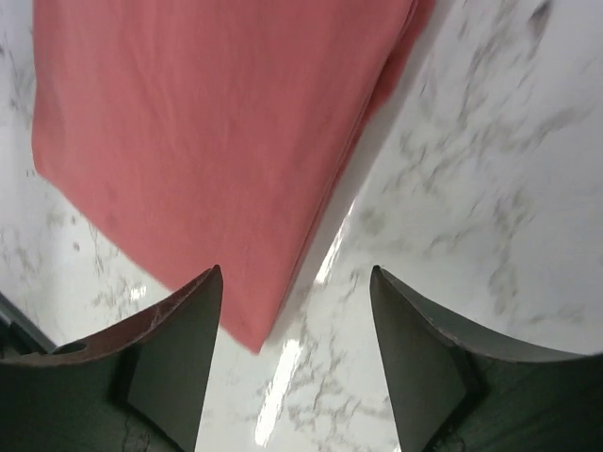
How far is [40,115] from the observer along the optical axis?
27.6 cm

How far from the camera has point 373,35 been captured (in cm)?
14.8

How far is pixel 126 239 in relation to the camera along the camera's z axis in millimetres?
250

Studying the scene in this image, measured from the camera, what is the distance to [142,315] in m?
0.097

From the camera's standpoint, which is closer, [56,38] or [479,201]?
[479,201]

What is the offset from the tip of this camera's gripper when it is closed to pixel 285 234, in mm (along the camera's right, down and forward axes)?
(-5, -17, 44)

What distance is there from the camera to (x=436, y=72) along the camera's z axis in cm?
16.0

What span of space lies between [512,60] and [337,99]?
71 millimetres

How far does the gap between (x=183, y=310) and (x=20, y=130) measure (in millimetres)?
354

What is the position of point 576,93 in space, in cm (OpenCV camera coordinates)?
(10.5, -5.0, 13.8)

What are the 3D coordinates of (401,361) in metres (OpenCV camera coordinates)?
(0.030, 0.039, 0.108)

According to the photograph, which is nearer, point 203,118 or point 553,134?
point 553,134

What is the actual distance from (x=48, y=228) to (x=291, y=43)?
31.8 centimetres

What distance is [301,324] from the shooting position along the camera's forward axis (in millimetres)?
225

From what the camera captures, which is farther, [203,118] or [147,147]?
[147,147]

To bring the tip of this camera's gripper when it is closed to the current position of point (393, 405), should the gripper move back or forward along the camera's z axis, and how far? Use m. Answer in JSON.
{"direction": "back", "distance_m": 0.030}

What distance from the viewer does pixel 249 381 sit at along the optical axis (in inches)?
10.17

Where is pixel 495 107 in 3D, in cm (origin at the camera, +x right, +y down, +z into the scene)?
(8.1, -5.0, 15.2)

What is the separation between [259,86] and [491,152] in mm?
110

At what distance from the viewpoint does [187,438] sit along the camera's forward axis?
10.6cm

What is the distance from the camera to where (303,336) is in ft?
0.742

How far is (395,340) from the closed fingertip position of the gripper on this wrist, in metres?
0.049

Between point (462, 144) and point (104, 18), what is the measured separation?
212 millimetres

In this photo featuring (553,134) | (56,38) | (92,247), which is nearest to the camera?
(553,134)

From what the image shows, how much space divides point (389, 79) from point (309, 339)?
15.2 cm

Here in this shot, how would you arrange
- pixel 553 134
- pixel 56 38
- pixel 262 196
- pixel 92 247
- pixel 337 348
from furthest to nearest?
pixel 92 247 → pixel 56 38 → pixel 337 348 → pixel 262 196 → pixel 553 134

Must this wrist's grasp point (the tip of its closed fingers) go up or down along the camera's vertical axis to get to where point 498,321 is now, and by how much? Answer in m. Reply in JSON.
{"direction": "down", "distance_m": 0.023}
